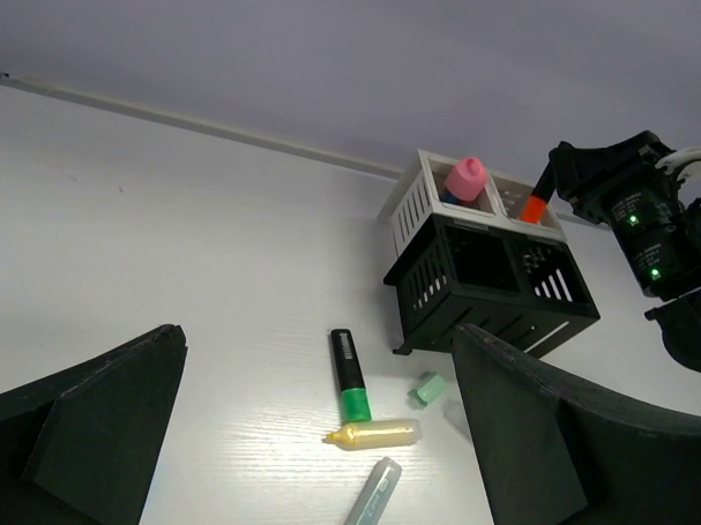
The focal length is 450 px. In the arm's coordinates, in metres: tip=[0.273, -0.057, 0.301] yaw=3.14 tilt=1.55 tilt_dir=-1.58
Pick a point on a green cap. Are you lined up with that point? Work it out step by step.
Green cap: at (356, 406)
Spot straight below the gripper: (212, 511)
Gap right in the image ~ 0.124 m
Gap up in the image ~ 0.100 m
Image right, in the arm's axes = (cos(yaw), sin(yaw)) = (cos(3.14), sin(3.14)) = (-1.000, 0.002)
Image up, in the arm's axes = (-sin(yaw), cos(yaw)) = (-0.002, -1.000)
Move = gap right * image right + gap up * image up = 0.124 * (-1.000, 0.002) + 0.100 * (-0.002, -1.000) = (-0.124, -0.100) m
Goal = tip + move = (0.273, -0.057) + (-0.124, -0.100) = (0.149, -0.157) m
Length of the move = sqrt((-0.124)**2 + (-0.100)**2) = 0.159 m
Lined up (within 0.02 m)? 0.159 >= 0.02, so no
